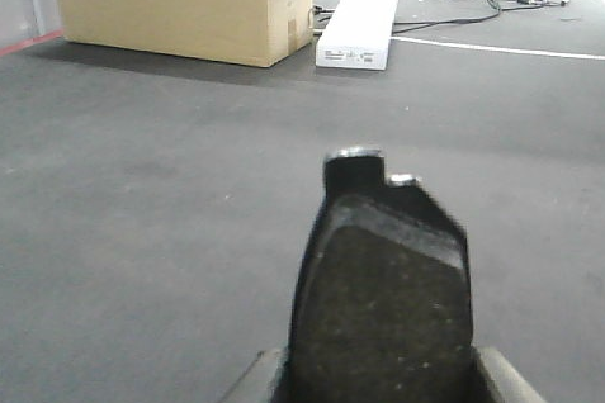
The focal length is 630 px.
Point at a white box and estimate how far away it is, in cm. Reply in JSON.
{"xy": [355, 31], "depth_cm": 132.4}
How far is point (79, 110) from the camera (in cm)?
97.1
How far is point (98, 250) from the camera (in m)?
0.633
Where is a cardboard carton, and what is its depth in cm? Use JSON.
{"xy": [182, 6], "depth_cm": 120.1}
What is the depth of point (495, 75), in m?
1.257
